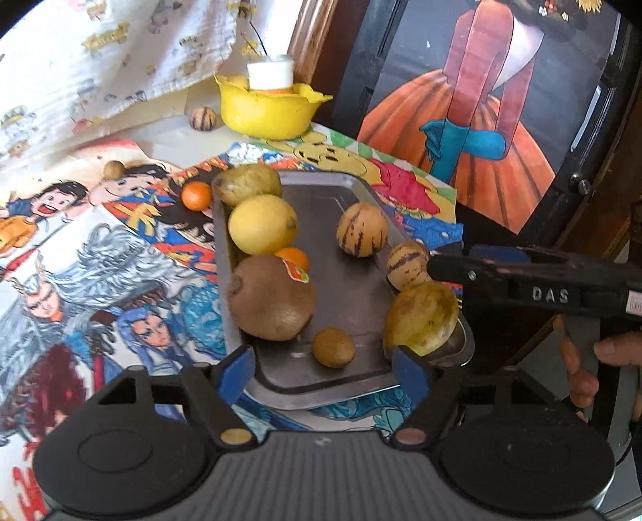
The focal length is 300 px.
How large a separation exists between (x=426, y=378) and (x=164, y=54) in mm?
507

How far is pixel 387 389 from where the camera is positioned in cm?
19.6

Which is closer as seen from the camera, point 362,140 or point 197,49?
point 197,49

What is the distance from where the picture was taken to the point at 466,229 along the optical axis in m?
0.86

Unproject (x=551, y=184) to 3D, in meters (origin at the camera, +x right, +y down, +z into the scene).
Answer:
(0.695, -0.283, 0.675)

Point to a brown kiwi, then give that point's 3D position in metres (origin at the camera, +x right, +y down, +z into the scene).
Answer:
(271, 299), at (-0.031, 0.013, 0.175)

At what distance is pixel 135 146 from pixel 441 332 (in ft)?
1.46

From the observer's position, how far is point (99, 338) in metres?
0.15

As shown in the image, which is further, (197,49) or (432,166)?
(432,166)

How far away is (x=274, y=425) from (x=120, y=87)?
17.46 inches

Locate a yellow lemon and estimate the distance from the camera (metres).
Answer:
[263,224], 0.230 metres

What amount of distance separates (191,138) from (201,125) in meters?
0.04

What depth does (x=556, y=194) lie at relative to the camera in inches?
26.89

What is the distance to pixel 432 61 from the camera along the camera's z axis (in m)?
0.60

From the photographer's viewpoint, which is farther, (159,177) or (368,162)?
(368,162)

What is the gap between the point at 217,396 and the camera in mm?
80

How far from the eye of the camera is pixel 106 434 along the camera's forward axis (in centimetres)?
4.7

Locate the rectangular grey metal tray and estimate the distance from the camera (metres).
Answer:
[321, 192], 0.375 metres

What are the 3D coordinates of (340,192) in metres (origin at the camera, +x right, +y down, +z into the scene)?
(0.022, -0.113, 0.384)

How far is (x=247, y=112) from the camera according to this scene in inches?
16.96
